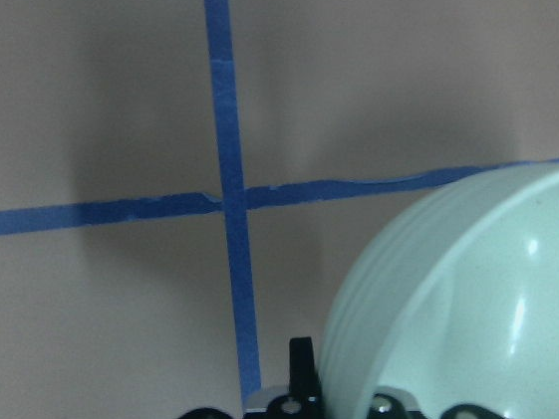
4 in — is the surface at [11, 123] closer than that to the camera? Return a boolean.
False
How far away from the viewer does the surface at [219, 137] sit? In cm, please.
19.8 cm
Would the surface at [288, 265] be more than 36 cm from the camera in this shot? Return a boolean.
False
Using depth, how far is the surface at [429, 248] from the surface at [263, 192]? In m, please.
0.104 m
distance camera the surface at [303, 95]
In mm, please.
203 mm
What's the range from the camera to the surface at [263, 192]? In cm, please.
20.5 cm
